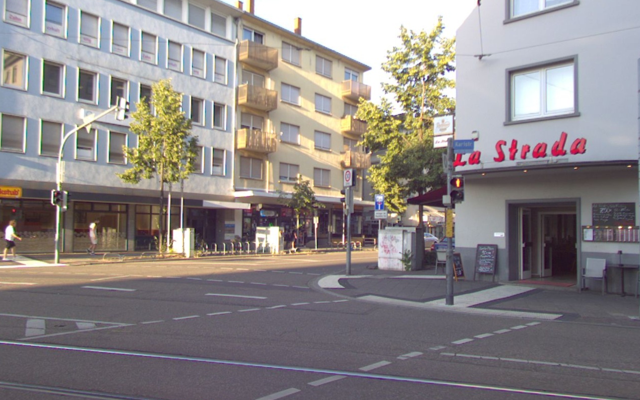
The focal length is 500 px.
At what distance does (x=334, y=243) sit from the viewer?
42818mm

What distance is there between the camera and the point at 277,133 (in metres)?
38.3

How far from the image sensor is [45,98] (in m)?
25.3

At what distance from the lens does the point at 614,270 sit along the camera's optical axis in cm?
1343

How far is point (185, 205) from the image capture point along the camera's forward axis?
29.7m

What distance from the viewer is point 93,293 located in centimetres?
1161

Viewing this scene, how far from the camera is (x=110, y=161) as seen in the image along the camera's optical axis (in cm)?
2816

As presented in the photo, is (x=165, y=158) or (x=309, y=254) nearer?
(x=165, y=158)

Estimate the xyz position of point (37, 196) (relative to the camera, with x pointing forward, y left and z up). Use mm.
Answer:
(23323, 13335, 155)

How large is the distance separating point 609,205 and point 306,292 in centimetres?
831

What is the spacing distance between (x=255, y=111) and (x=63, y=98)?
13723 mm

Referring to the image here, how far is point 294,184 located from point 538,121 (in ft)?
85.9

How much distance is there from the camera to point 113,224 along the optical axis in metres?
32.9

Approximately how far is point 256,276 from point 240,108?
2064 centimetres

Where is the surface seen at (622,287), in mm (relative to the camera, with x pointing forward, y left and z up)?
(13280, -7846, -2212)

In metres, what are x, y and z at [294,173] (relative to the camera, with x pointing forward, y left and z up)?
(39.59, 2.08, 2.02)

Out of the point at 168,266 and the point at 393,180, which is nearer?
the point at 168,266

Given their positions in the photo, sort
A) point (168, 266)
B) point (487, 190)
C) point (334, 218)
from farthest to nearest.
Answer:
1. point (334, 218)
2. point (168, 266)
3. point (487, 190)

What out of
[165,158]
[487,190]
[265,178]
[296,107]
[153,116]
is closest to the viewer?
[487,190]

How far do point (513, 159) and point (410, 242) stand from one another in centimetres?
613

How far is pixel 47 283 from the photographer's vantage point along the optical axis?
1361cm

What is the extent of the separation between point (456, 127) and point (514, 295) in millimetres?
5961

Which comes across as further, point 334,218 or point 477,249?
point 334,218
